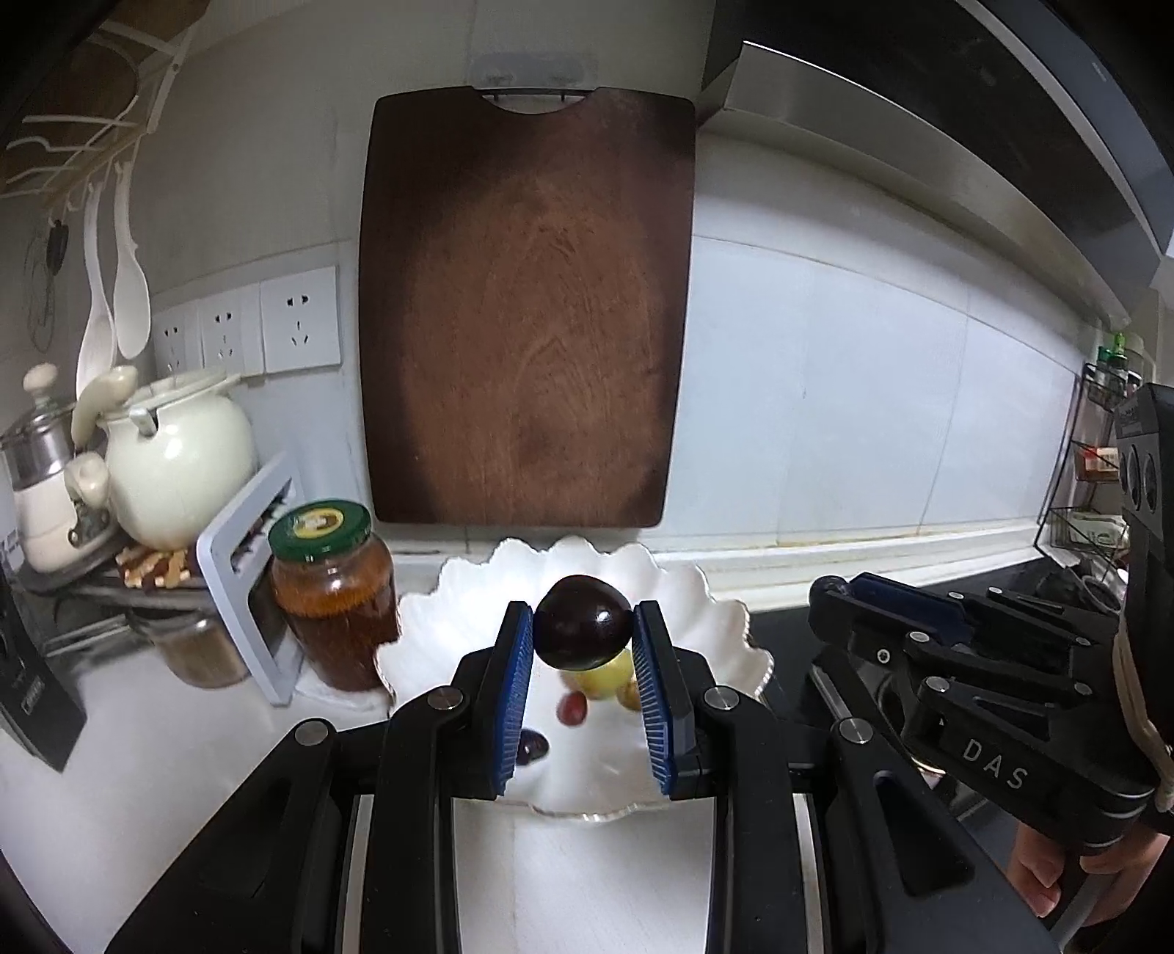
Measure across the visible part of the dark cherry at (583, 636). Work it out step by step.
Real size ≈ 2.7 cm
Endpoints: (583, 574), (583, 670)
Size in the image = 670 - 574 = 96 px
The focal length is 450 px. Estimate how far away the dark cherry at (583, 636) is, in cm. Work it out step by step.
Distance = focal length * real size / size in the image = 450 * 2.7 / 96 = 12.7 cm
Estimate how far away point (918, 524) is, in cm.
50.1
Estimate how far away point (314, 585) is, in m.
0.272
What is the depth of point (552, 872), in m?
0.207
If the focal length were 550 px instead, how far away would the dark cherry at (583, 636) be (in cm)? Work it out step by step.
Distance = focal length * real size / size in the image = 550 * 2.7 / 96 = 15.5 cm
